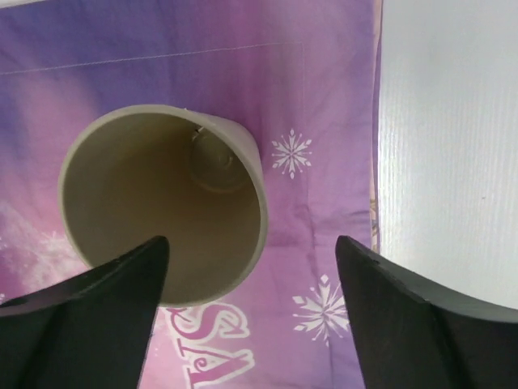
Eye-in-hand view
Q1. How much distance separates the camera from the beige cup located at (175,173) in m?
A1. 0.225

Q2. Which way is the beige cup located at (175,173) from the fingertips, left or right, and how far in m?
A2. left 0.055

